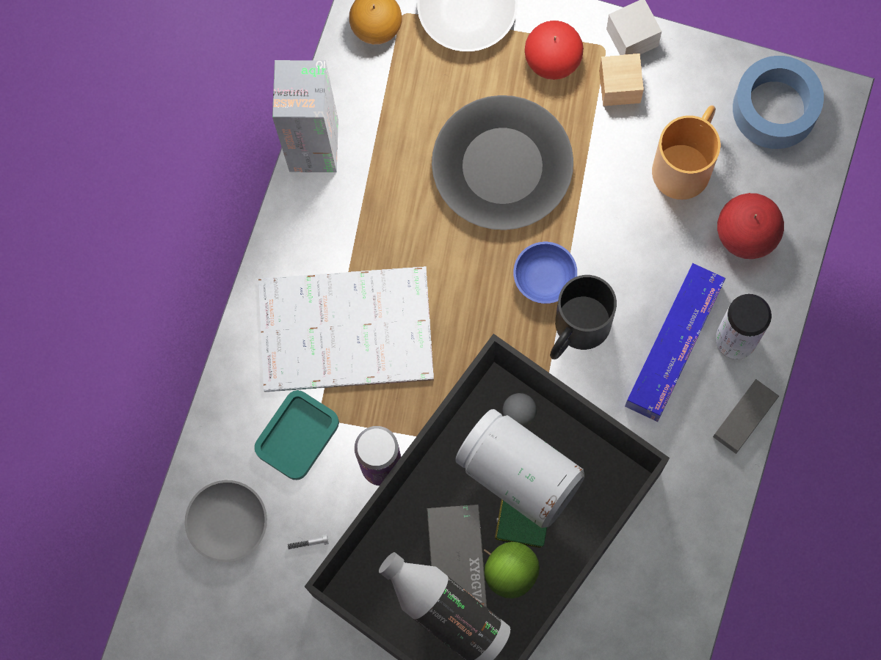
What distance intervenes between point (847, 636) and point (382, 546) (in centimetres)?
98.5

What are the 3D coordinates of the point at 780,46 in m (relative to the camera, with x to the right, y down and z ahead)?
(0.578, -0.482, 3.282)

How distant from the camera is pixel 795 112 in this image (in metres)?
2.53

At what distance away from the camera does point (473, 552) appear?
2325 mm

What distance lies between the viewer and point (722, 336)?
239.8 cm

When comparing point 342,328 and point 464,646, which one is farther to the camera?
point 342,328

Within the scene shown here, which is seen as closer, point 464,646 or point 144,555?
point 464,646

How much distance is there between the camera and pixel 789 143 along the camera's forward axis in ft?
8.21

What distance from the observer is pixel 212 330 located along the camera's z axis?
3187 mm

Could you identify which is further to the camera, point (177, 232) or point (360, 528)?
point (177, 232)

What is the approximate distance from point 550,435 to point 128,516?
95.5 centimetres

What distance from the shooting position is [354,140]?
2533 mm

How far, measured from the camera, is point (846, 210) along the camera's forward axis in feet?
10.54

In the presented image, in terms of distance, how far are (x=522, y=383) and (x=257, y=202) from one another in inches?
36.75

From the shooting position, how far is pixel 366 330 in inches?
96.98

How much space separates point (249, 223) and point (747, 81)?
1039mm

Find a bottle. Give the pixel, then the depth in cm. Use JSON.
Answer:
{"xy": [446, 609], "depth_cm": 224.8}

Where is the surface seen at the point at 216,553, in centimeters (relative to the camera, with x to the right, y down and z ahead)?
(-27.8, 27.8, 239.9)
